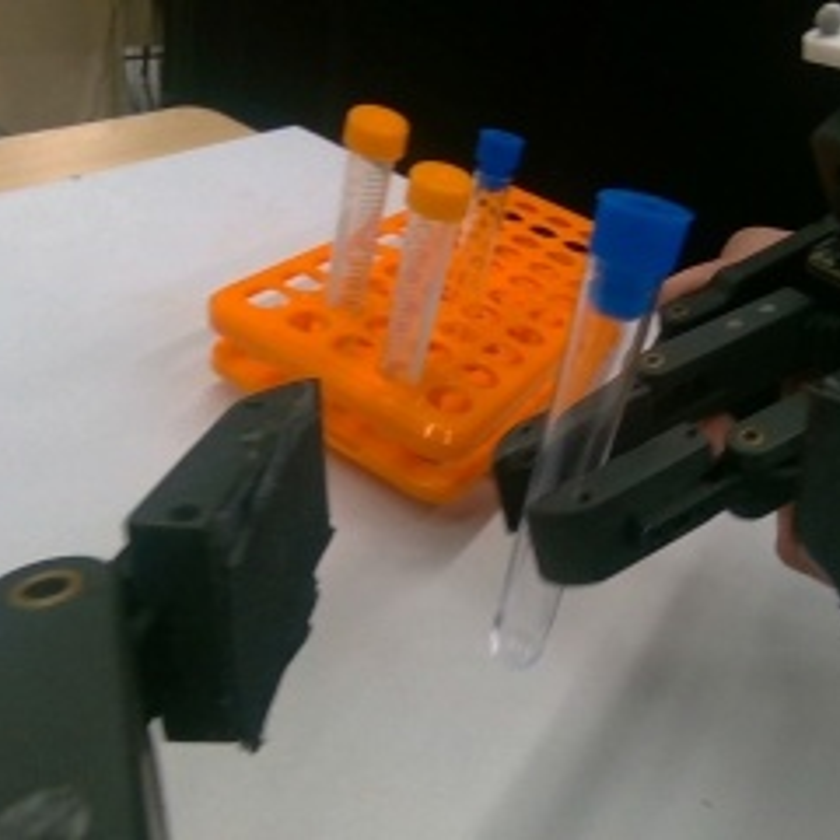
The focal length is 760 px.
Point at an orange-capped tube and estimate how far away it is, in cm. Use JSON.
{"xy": [376, 131], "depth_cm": 26.0}
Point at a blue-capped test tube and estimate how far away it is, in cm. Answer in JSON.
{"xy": [638, 236], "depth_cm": 12.7}
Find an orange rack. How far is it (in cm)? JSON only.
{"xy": [421, 428], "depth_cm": 27.1}
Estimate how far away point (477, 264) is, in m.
0.314
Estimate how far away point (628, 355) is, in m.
0.137
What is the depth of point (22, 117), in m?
1.788
